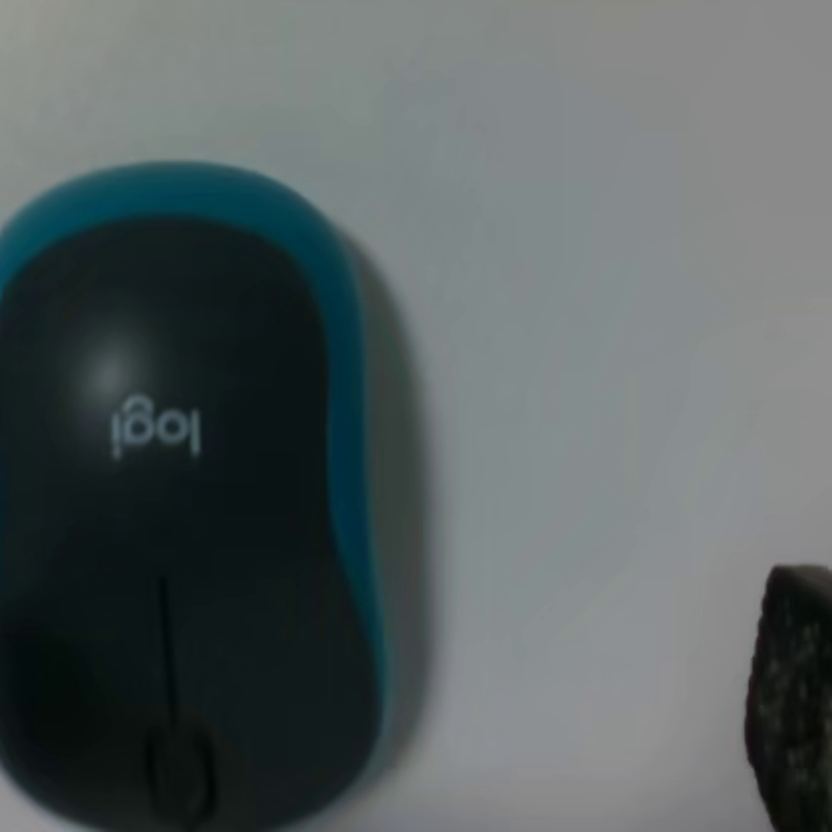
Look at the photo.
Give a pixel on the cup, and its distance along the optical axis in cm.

I can't see the cup here.

